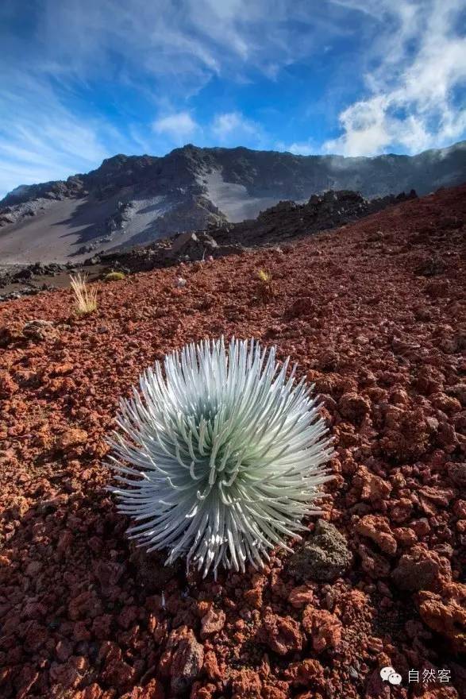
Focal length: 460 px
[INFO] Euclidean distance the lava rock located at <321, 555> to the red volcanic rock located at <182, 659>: 273 millimeters.
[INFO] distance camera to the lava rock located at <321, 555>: 784 millimeters.
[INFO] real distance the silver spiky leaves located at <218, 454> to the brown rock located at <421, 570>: 388 millimeters.
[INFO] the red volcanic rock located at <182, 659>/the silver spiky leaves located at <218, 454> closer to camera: The red volcanic rock.
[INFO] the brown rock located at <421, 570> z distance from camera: 749 millimeters.
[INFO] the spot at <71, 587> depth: 798 millimeters.
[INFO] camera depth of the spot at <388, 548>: 797 millimeters.
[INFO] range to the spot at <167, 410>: 894 millimeters.
